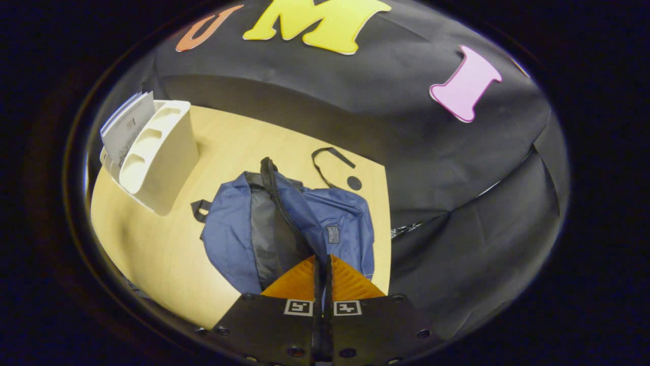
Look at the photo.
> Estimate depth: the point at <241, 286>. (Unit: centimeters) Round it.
25 cm.
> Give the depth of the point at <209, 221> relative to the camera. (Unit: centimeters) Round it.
29 cm.
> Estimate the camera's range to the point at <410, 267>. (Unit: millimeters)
783 mm.
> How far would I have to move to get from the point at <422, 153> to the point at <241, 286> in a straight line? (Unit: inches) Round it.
27 in.
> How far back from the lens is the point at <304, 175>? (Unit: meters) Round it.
0.49 m.
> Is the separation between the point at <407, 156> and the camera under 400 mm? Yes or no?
No.
